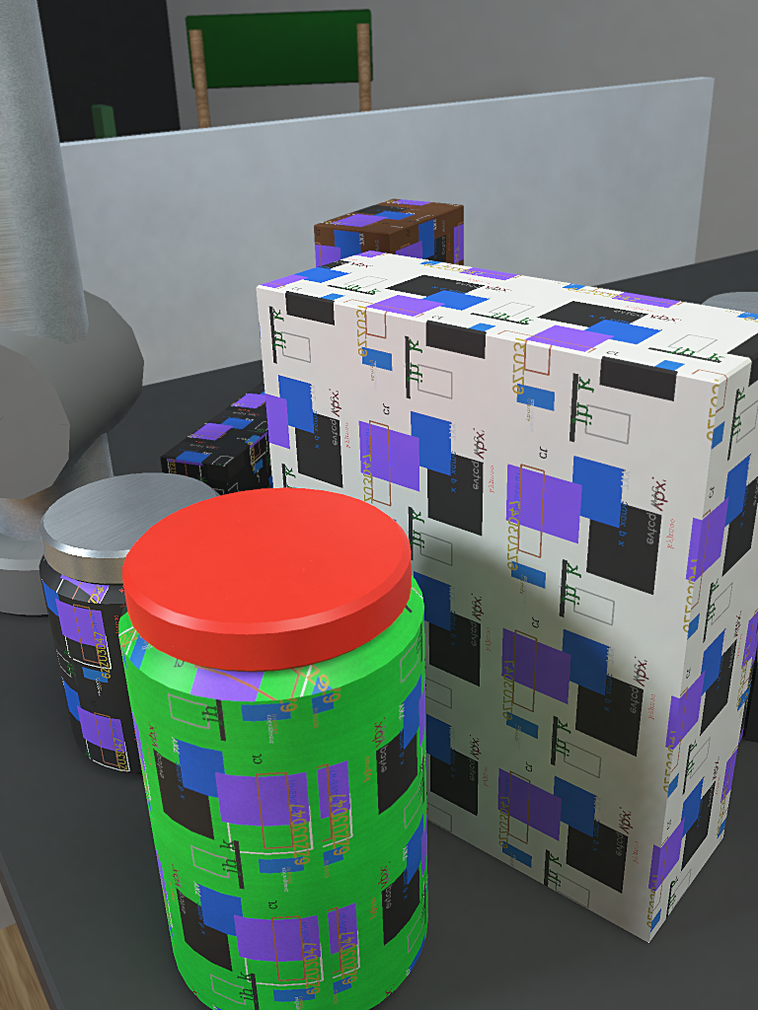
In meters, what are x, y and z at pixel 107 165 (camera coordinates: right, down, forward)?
(-0.233, -0.291, 0.888)

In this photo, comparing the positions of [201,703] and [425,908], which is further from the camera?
[425,908]

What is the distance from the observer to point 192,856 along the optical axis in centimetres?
29.7

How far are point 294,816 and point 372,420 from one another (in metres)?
0.131

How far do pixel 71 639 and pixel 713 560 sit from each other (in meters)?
0.245

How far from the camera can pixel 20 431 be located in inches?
19.82

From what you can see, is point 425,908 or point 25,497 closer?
point 425,908

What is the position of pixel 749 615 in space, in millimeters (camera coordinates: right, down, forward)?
(121, 36, 339)

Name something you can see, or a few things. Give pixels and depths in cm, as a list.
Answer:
- box (547,546): 31.6 cm

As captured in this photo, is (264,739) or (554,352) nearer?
(264,739)

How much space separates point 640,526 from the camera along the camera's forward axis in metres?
0.292

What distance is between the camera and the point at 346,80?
95.25 inches

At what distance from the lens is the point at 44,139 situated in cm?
47.9

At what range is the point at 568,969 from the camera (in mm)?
344

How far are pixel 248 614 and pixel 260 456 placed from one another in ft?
1.332

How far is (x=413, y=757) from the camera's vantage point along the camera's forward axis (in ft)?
0.995

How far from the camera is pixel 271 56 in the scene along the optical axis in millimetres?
2378

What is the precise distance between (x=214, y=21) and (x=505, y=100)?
150.4 cm
